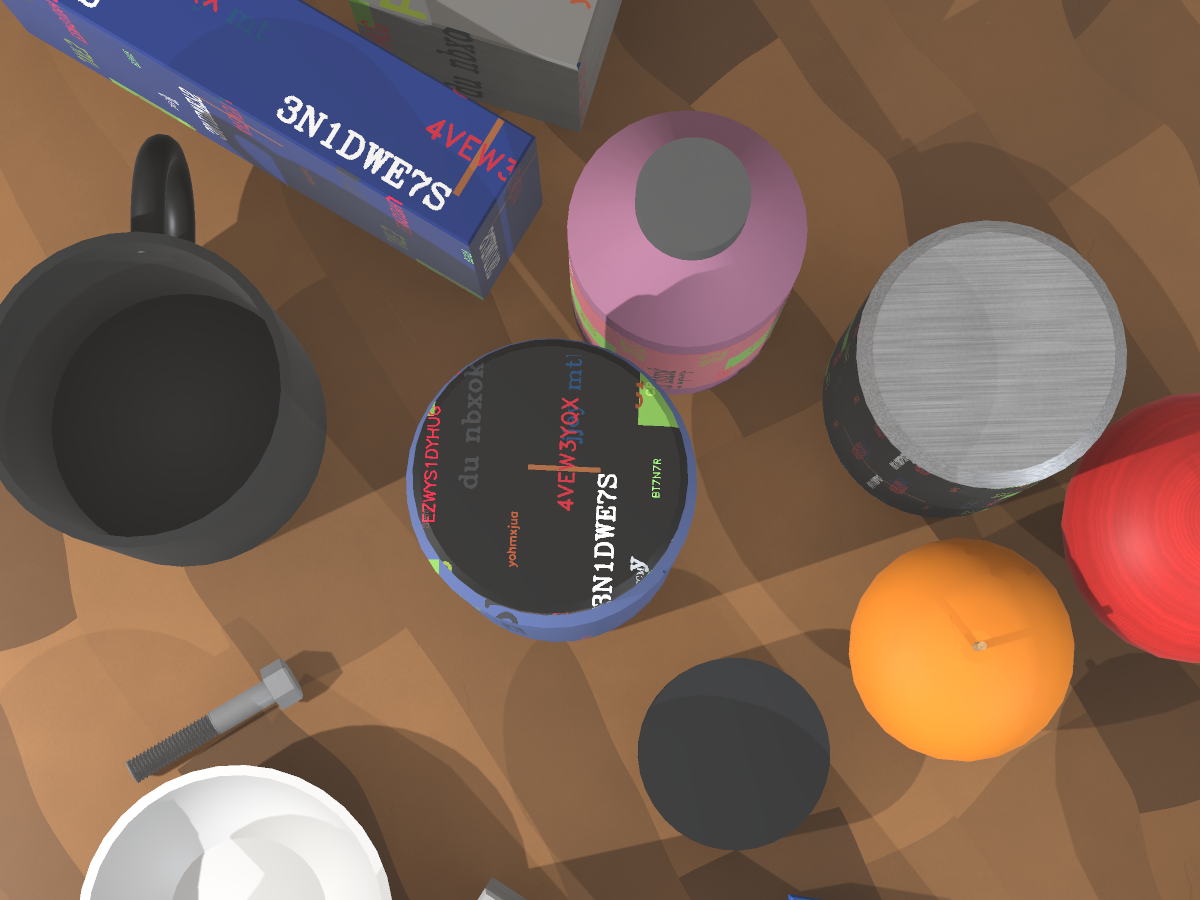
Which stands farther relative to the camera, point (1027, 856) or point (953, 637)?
point (1027, 856)

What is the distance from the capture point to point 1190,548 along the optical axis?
0.697 m

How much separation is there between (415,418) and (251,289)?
101 millimetres

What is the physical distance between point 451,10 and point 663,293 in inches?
4.52

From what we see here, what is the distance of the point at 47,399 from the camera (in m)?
0.761

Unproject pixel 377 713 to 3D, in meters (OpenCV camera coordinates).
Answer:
(-0.069, 0.082, 0.764)

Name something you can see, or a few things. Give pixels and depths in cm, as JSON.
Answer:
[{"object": "mug", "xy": [155, 389], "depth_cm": 77.1}, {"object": "bottle", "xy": [684, 247], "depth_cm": 63.1}]

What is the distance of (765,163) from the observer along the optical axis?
0.669m

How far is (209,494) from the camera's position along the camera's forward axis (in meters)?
0.767

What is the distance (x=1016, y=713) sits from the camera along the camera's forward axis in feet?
2.330

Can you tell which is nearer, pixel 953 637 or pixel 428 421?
pixel 428 421

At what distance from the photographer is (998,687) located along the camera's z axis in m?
0.706

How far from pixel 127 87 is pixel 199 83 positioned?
9.5 cm

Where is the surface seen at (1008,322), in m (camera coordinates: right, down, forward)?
(0.111, -0.035, 0.666)

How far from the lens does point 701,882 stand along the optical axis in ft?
2.489

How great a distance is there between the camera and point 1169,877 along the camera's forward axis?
759 mm

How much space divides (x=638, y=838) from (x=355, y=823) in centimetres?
9.1

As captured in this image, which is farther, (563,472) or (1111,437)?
(1111,437)
